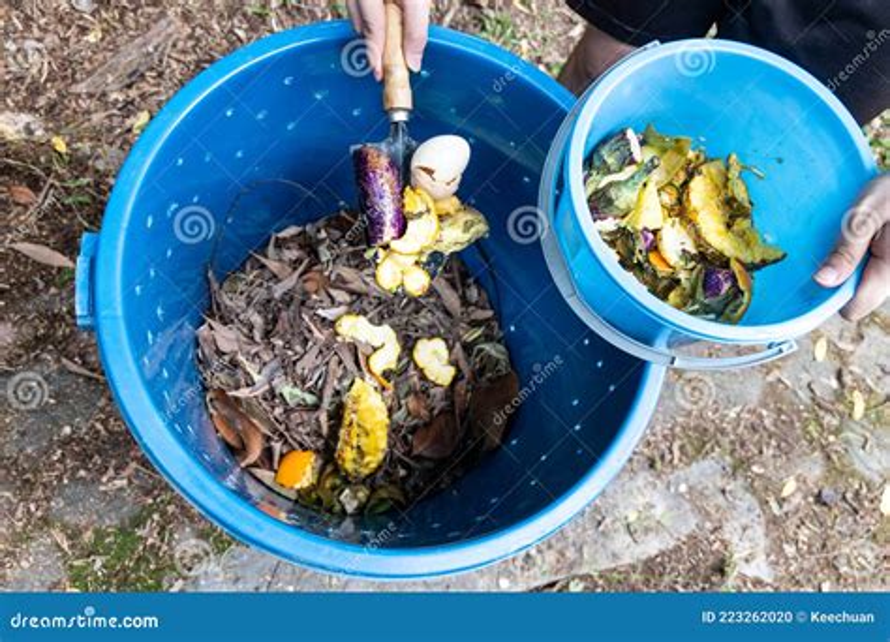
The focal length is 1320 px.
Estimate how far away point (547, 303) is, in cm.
120.2
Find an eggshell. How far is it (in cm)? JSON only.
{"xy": [440, 166], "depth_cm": 109.4}
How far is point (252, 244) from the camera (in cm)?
125.9
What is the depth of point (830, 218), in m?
1.04
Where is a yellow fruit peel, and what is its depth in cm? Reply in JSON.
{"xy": [363, 430], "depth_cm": 116.4}
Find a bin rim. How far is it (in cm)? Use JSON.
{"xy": [203, 477], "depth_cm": 99.3}
